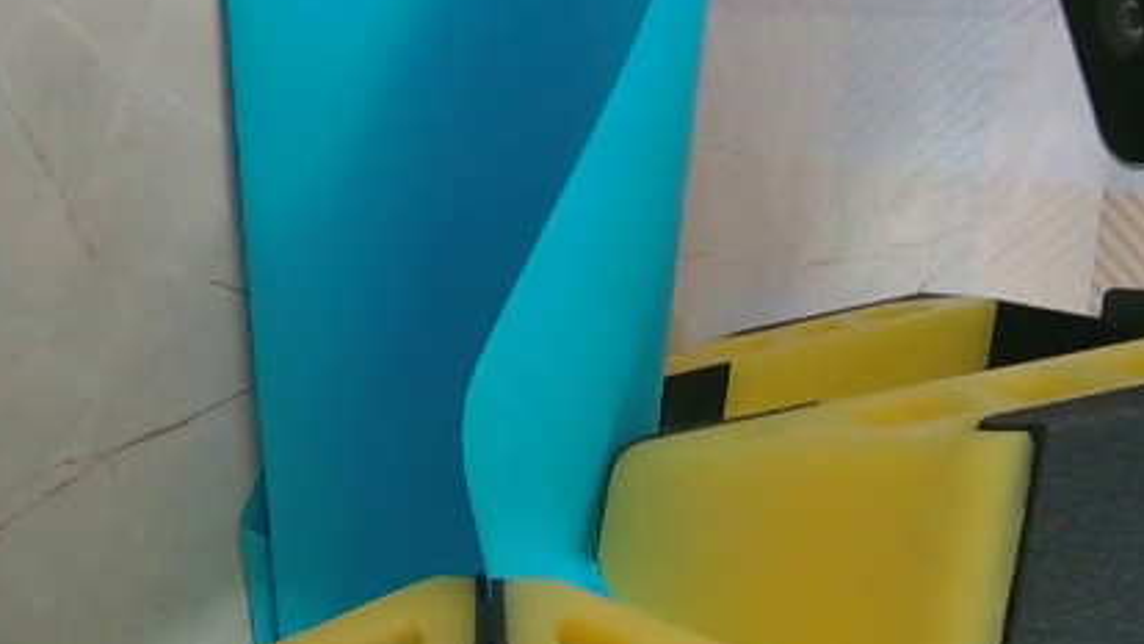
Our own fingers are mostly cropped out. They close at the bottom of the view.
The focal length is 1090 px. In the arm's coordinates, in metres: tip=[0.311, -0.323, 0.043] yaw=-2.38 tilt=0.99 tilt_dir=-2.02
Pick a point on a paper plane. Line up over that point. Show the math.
Paper plane: at (360, 194)
Where the gripper would land: (352, 586)
Error right in the image ≈ 0.004 m
Error up in the image ≈ 0.038 m
Image right, in the arm's axes = (cos(yaw), sin(yaw)) = (cos(-2.38), sin(-2.38)) = (-0.724, -0.690)
Image up, in the arm's axes = (-sin(yaw), cos(yaw)) = (0.690, -0.724)
Move = error right · image right + error up · image up = 0.004 · (-0.724, -0.690) + 0.038 · (0.690, -0.724) = (0.023, -0.030) m
New position = tip + move = (0.311, -0.323) + (0.023, -0.030) = (0.334, -0.353) m
Length of the move = √(0.023² + (-0.030)²) = 0.038 m
Lined up already (within 0.02 m)? 0.038 ≥ 0.02, so no
